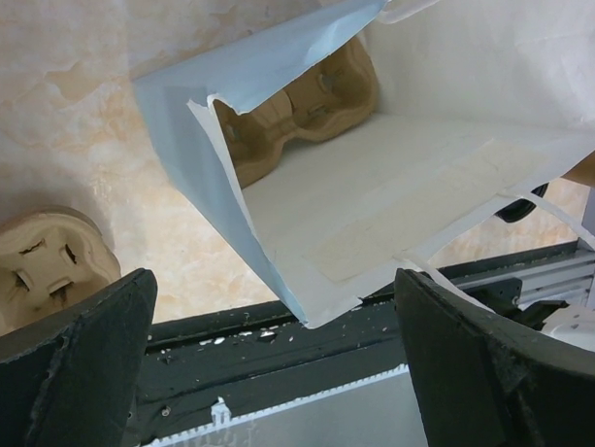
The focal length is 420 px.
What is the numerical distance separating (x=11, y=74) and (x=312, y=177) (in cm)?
25.5

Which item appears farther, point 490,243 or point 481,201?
point 490,243

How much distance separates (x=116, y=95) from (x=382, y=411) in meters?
0.57

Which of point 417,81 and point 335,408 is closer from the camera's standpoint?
point 417,81

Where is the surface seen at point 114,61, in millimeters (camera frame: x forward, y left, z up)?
(352, 159, 140)

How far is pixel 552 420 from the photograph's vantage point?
0.221ft

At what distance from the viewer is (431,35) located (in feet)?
1.08

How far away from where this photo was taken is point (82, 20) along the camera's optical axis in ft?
1.09

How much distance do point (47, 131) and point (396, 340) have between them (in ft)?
1.67

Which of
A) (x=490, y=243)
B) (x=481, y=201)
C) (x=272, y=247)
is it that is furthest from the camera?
(x=490, y=243)

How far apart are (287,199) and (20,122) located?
9.14 inches

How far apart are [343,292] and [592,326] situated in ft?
1.34

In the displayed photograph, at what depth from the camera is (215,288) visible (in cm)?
46.1

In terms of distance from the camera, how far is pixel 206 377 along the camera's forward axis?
48.5 cm

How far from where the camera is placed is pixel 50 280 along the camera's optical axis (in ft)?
1.15

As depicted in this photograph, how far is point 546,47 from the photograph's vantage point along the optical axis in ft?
0.82

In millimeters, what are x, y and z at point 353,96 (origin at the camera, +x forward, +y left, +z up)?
(419, -55, 126)

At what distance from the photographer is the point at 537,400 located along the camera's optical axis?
0.07m

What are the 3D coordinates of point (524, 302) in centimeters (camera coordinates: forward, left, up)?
(74.2, -39.0, -13.6)

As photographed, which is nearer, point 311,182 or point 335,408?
point 311,182

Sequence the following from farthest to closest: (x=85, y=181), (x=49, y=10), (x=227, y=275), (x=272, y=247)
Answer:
(x=227, y=275), (x=85, y=181), (x=49, y=10), (x=272, y=247)

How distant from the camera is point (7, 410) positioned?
0.07m

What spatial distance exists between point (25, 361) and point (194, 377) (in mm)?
442
